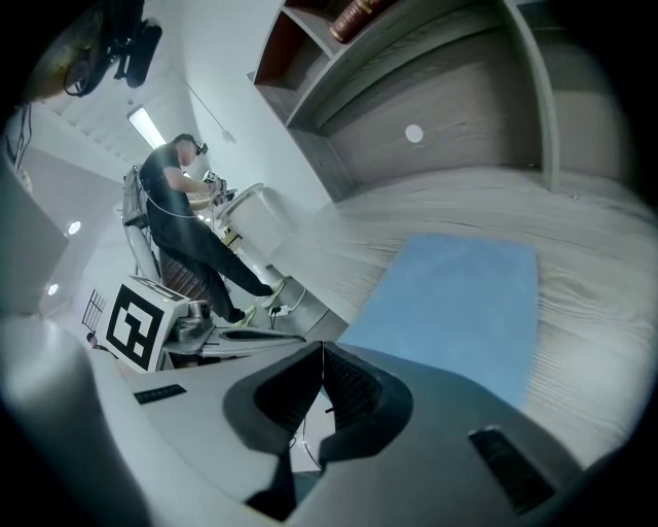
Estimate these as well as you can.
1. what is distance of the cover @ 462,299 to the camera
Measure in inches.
4.4 inches or so.
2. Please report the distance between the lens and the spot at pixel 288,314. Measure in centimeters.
Maybe 105.4 centimeters.
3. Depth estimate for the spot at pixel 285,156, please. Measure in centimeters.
Looks like 77.6 centimeters.
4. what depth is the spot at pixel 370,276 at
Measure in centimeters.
Maybe 20.6 centimeters.
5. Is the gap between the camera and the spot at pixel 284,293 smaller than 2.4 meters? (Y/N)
Y
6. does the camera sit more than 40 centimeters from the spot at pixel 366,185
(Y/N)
Y
